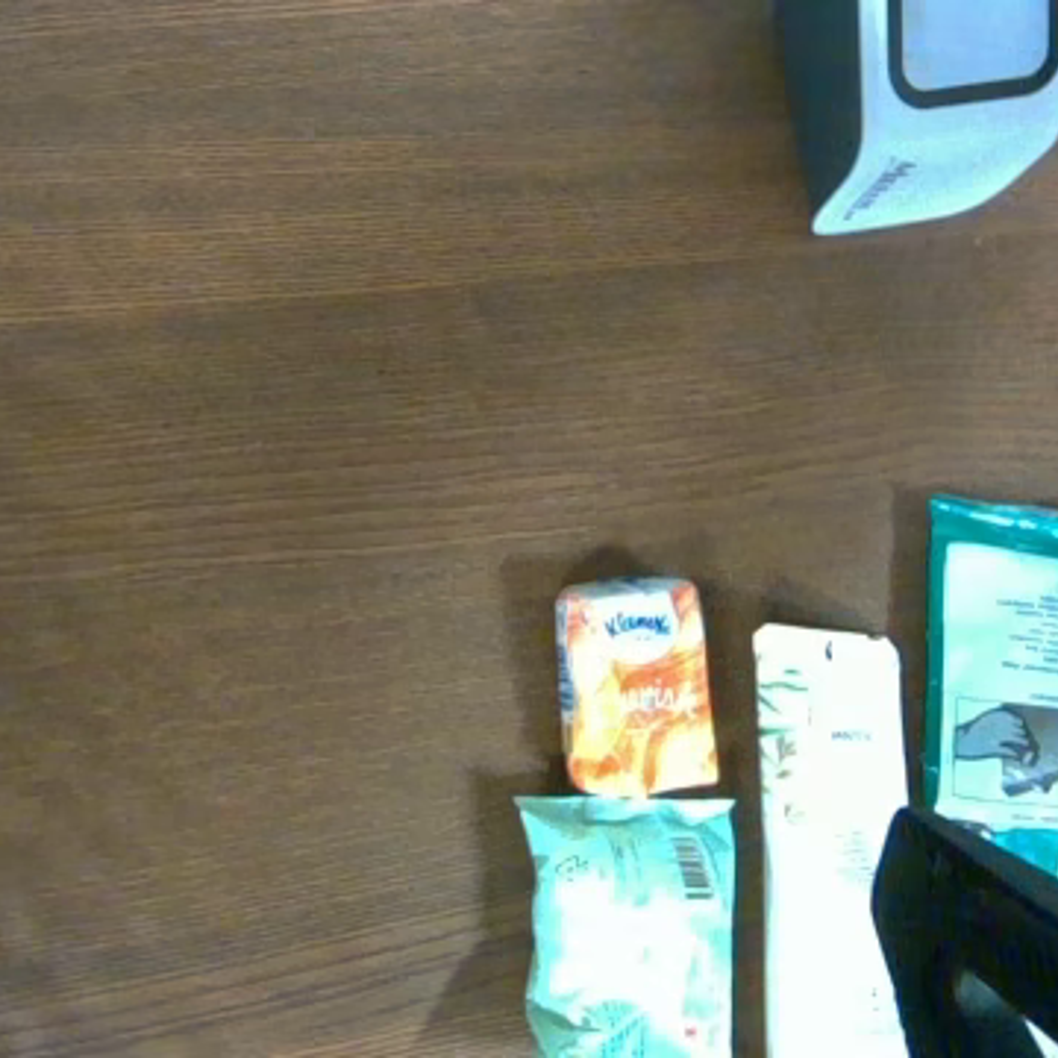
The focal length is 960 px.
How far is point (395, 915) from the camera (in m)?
0.36
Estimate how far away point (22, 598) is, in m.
0.35
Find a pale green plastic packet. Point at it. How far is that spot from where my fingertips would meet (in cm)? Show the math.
Where the fingertips would meet: at (402, 868), depth ≈ 9.5 cm
Pale green plastic packet: at (633, 856), depth ≈ 34.4 cm
Ahead = object depth − fingertip depth = 34.4 − 9.5 = 24.9 cm
Right of the fingertips ≈ 8.1 cm
Down from the fingertips ≈ 8.4 cm
Total distance = √(ahead² + right² + down²) = √(24.9² + 8.1² + 8.4²) = 27.5 cm
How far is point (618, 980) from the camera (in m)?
0.33
